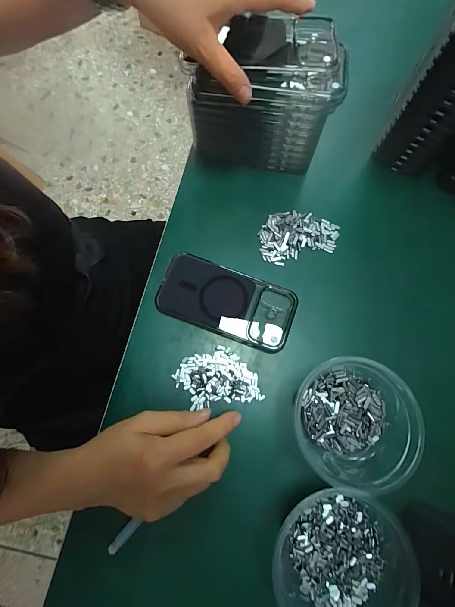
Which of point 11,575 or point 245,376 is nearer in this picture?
point 245,376

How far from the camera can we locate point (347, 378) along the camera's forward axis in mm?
293

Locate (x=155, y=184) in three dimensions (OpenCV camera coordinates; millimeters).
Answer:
(-309, -511, 1253)

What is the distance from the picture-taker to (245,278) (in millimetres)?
335

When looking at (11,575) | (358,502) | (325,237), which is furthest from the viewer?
(11,575)

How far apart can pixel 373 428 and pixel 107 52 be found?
190.3 cm

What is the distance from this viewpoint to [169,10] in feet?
0.735

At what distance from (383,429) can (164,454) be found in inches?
8.18

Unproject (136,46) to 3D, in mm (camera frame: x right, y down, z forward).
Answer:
(-460, -1299, 1477)

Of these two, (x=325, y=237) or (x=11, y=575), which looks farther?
(x=11, y=575)

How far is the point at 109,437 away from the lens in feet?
0.859

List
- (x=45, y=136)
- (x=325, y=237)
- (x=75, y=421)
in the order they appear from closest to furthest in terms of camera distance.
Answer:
(x=325, y=237)
(x=75, y=421)
(x=45, y=136)

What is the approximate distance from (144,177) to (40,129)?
0.543m

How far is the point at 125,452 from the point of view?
0.243 m

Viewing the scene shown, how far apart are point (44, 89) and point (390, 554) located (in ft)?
6.362

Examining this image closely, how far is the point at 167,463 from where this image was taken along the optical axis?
231mm

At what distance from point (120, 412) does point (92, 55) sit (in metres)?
1.826

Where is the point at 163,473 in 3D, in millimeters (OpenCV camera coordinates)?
(-50, 134, 231)

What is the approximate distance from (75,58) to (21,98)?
0.329 metres

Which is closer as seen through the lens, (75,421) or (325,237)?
(325,237)

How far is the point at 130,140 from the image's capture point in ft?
4.177

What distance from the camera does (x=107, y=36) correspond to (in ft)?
4.860

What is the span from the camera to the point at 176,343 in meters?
0.324
